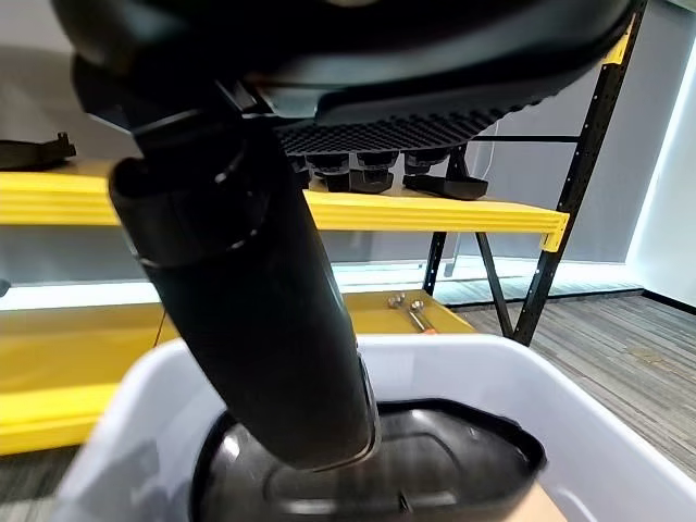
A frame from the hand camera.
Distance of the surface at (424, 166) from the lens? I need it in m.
0.125 m.
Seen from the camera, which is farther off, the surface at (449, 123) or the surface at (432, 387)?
The surface at (432, 387).
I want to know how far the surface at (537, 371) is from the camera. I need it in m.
0.299 m.
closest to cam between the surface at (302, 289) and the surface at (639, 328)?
The surface at (302, 289).
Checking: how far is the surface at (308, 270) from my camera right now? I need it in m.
0.065 m.
